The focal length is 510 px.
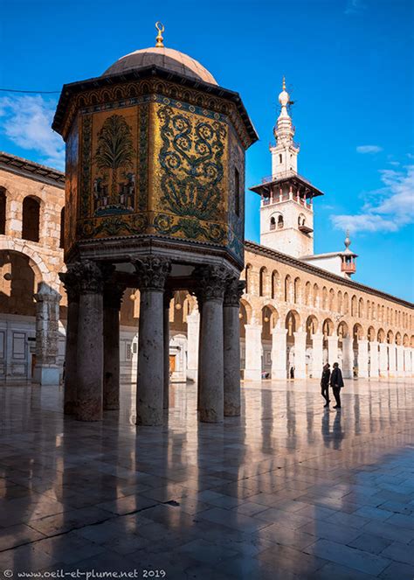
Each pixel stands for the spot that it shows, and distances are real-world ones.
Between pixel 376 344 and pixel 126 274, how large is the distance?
4733cm

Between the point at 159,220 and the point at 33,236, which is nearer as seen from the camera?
the point at 159,220

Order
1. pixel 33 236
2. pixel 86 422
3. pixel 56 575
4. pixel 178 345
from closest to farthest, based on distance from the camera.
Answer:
pixel 56 575
pixel 86 422
pixel 33 236
pixel 178 345

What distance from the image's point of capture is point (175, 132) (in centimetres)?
1188

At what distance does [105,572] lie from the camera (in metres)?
3.61

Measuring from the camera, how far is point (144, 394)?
36.2 feet

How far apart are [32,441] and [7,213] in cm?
1785

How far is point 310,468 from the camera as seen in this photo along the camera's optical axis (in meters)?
7.08

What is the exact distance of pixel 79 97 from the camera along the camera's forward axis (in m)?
12.3

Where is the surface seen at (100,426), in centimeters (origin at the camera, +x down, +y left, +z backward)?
(290, 226, -1095)

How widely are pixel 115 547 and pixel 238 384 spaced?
951cm

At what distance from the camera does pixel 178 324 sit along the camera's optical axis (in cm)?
3841

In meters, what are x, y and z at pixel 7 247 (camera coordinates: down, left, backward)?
(-2.01, 9.36, -24.09)

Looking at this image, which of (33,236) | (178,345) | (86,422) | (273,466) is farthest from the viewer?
(178,345)

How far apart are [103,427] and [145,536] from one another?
6796 mm

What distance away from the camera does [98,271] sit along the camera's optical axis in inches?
467

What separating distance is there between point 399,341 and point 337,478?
60.4 meters

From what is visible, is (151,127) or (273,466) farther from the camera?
(151,127)

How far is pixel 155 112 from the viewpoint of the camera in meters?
11.7

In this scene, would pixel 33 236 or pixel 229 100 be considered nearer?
pixel 229 100

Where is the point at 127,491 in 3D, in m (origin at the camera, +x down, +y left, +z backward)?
(2.25, 0.89, -5.75)

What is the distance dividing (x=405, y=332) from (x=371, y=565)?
6528cm

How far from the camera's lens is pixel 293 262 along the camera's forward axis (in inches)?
1661
